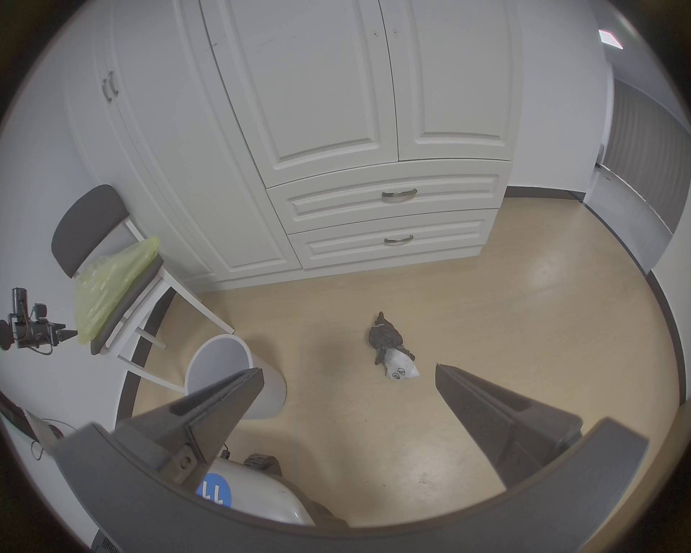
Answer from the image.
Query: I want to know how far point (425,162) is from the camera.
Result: Its depth is about 0.46 m.
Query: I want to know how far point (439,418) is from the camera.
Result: Its depth is about 0.41 m.
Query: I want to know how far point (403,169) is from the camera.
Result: Its depth is about 0.48 m.
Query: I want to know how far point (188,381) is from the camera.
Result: Its depth is about 0.36 m.
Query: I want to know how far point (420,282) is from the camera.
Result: Its depth is about 0.73 m.
